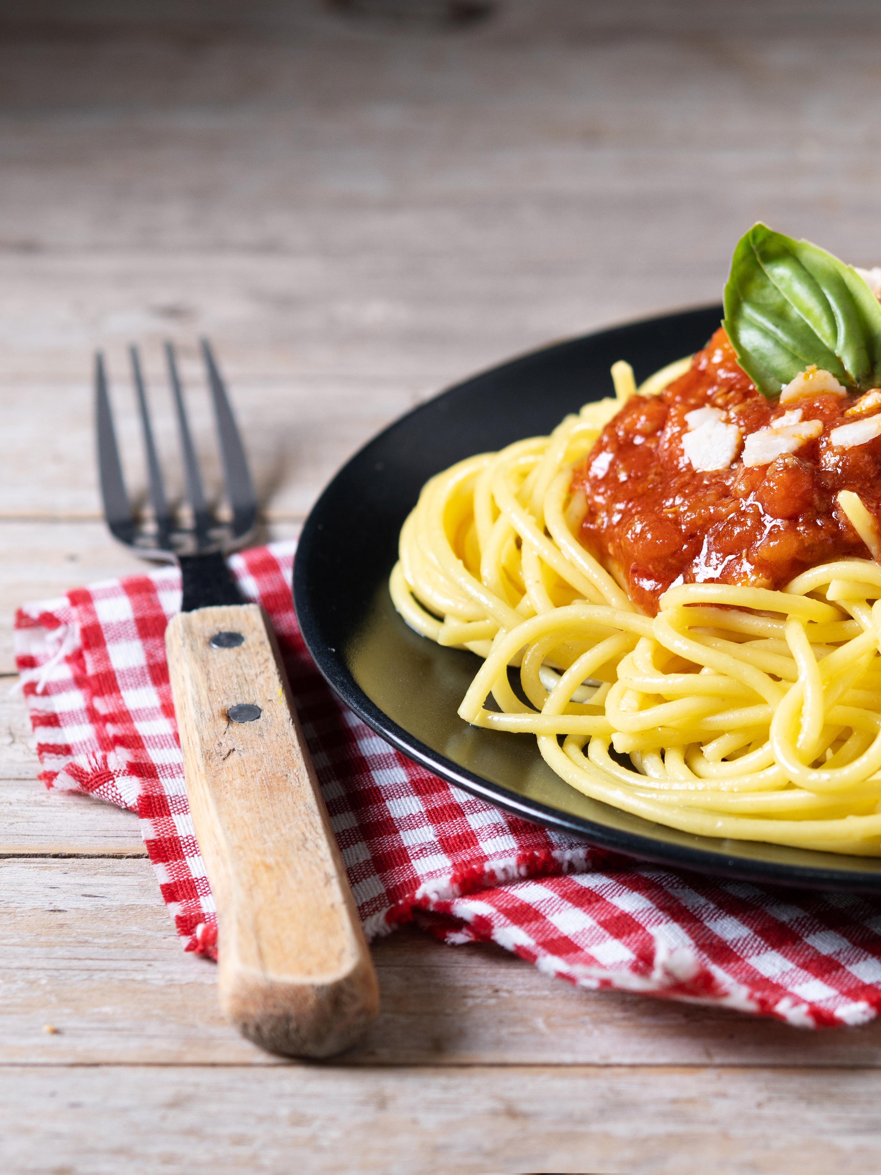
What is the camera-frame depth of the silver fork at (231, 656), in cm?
68.0
